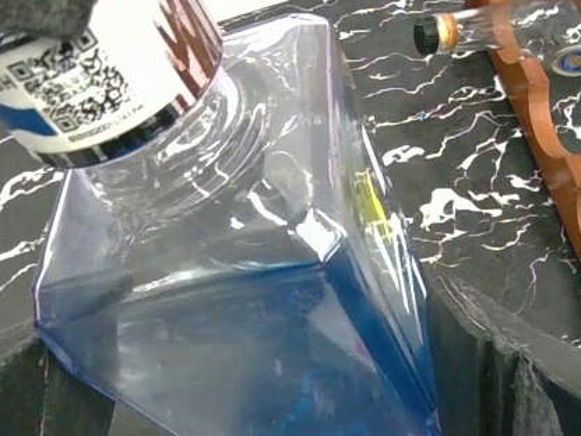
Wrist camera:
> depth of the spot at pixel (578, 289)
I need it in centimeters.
38.4
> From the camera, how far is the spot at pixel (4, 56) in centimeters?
7.0
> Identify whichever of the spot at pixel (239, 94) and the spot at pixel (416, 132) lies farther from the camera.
spot at pixel (416, 132)
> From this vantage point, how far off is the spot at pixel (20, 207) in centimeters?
43.1
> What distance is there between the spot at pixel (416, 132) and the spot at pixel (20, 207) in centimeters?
29.4
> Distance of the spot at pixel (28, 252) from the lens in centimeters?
41.0
